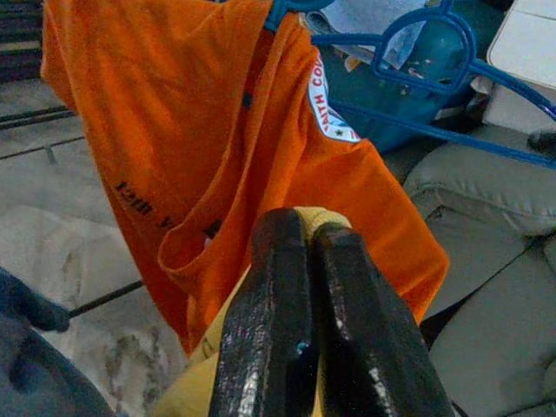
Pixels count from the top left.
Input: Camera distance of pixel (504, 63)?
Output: The camera is 565 mm from pixel (504, 63).
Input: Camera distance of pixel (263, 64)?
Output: The camera is 228 mm from pixel (263, 64).
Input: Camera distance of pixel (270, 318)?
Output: The camera is 60 mm from pixel (270, 318).
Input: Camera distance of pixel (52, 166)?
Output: The camera is 1029 mm from pixel (52, 166).
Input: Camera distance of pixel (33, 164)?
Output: The camera is 1020 mm from pixel (33, 164).
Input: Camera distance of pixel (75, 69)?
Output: The camera is 282 mm from pixel (75, 69).
